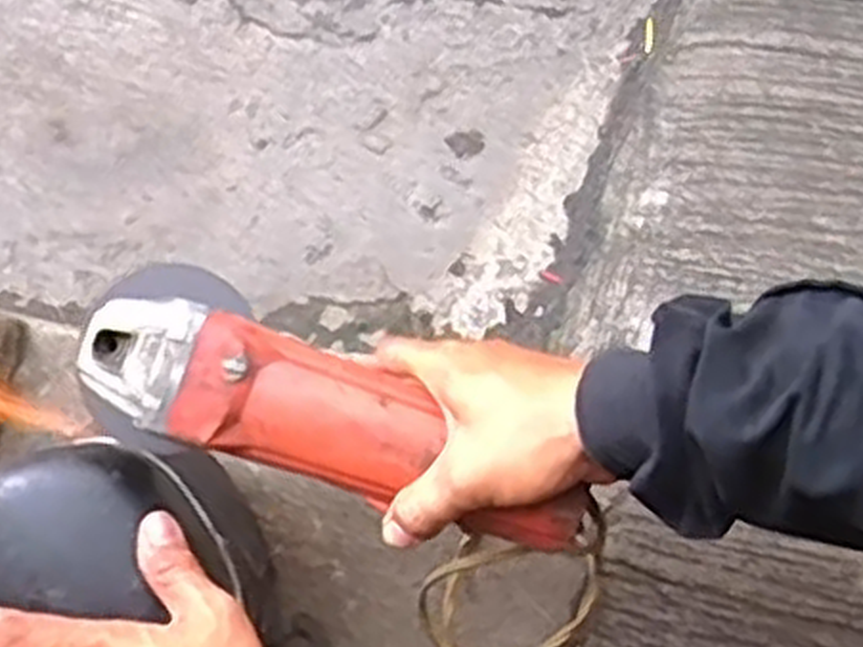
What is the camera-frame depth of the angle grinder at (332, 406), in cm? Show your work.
Edge pixels: (78, 362), (586, 492)
True size across the line of sight ≈ 26.0 cm
Size in pixels = √((586 - 78)² + (492 - 362)²) = 524 px
Focal length ≈ 1080 px
Depth = focal length × true size / size in pixels = 1080 × 26.0 / 524 = 53.6 cm
